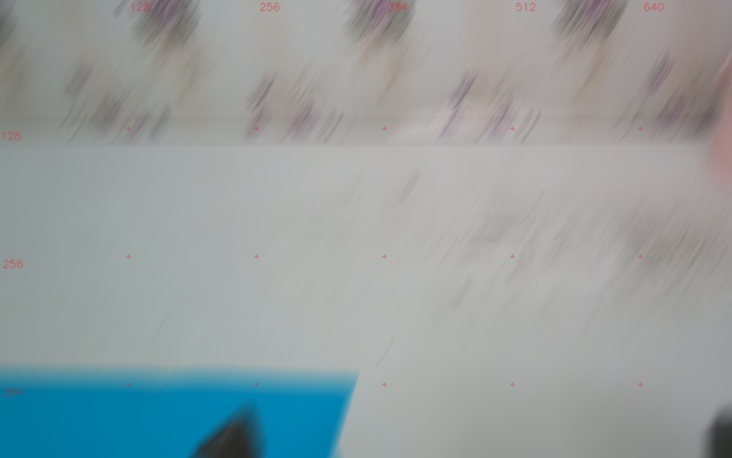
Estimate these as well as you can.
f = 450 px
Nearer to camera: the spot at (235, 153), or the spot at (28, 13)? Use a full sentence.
In this photo, of the spot at (235, 153) and the spot at (28, 13), the one closer to the camera is the spot at (235, 153).
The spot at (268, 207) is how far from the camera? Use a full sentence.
Relative to the camera, the spot at (268, 207) sits at a depth of 16.4 inches.
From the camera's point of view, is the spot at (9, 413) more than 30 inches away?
no
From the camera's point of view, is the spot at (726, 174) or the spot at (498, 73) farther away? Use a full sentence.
Of the spot at (498, 73) and the spot at (726, 174), the more distant from the viewpoint is the spot at (498, 73).
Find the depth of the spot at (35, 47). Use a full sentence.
The range from the camera to the spot at (35, 47) is 23.8 inches.
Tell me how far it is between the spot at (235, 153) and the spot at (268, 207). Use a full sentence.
The spot at (268, 207) lies at a distance from the spot at (235, 153) of about 4.5 inches.
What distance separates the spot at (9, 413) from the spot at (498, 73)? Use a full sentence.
A straight line from the spot at (9, 413) to the spot at (498, 73) would be 18.2 inches long.
